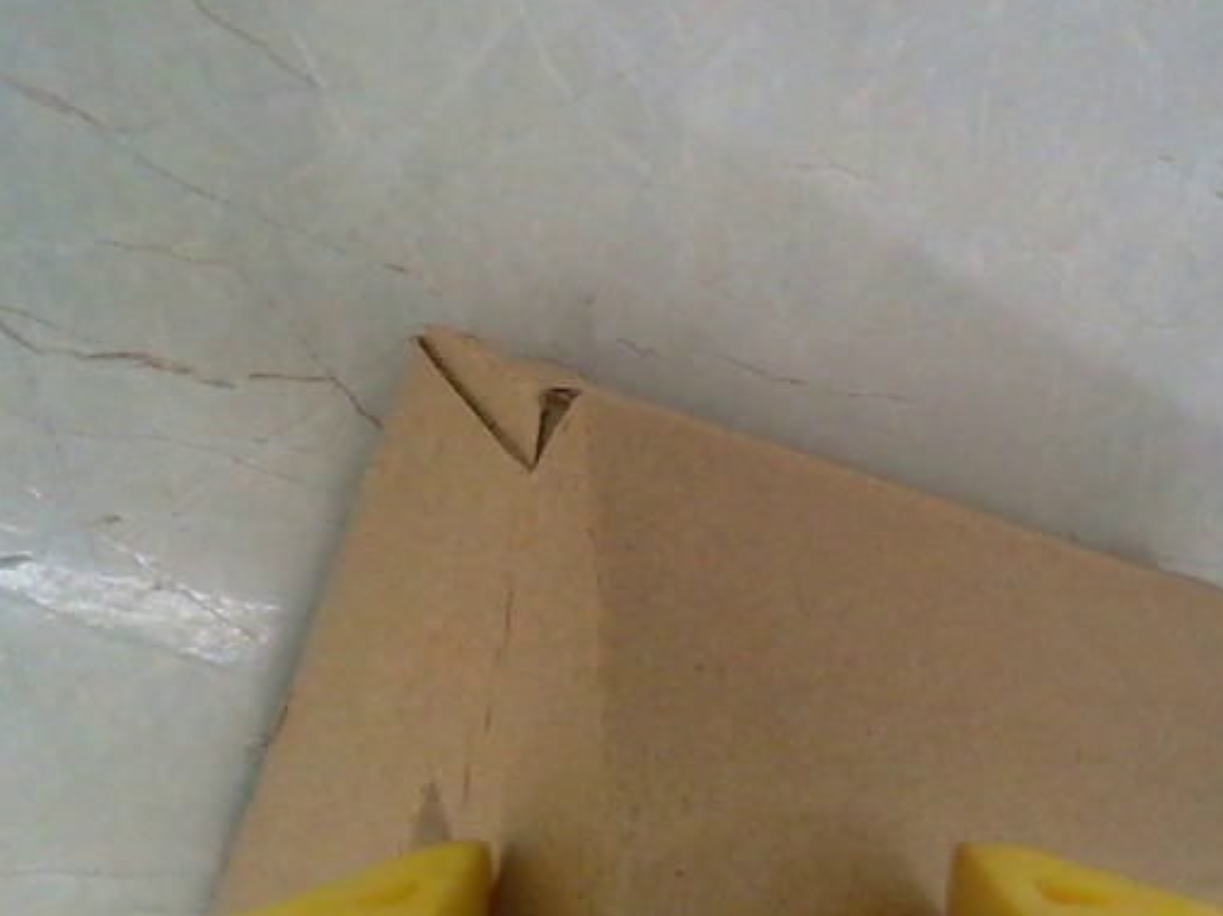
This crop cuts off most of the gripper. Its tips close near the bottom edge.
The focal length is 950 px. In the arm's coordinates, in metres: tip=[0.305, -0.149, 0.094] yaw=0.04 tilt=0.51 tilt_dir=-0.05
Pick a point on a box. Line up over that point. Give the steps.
Box: at (723, 677)
Spot straight below the gripper: (726, 894)
Error right in the picture ≈ 0.004 m
Error up in the picture ≈ 0.021 m
Picture right, in the arm's axes = (cos(yaw), sin(yaw)) = (cos(0.04), sin(0.04)) = (0.999, 0.040)
Picture up, in the arm's axes = (-sin(yaw), cos(yaw)) = (-0.040, 0.999)
Move = error right × picture right + error up × picture up = 0.004 × (0.999, 0.040) + 0.021 × (-0.040, 0.999) = (0.003, 0.021) m
New position = tip + move = (0.305, -0.149) + (0.003, 0.021) = (0.308, -0.128) m
Distance to move = √(0.003² + 0.021²) = 0.021 m
Already lined up (within 0.02 m)? 0.021 ≥ 0.02, so no
